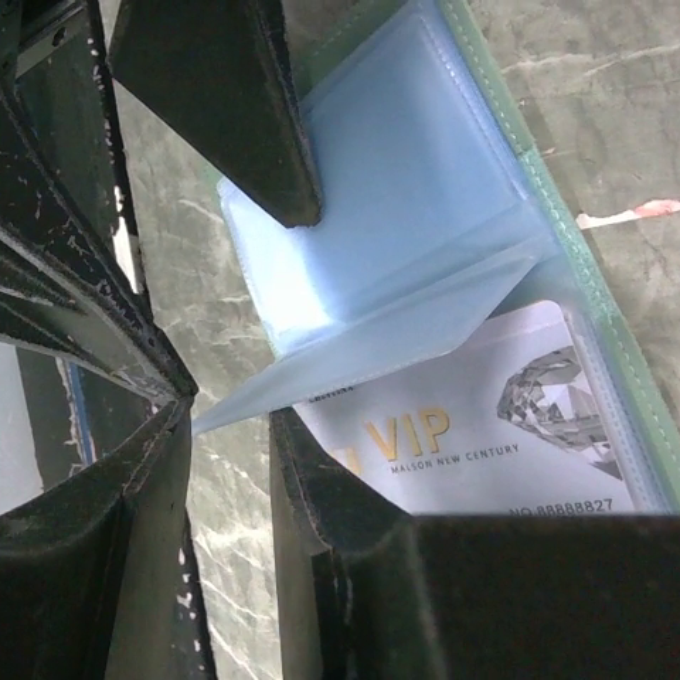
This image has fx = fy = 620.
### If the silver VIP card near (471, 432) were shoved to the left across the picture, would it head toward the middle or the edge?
The middle.

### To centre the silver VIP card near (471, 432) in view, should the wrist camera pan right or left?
Right.

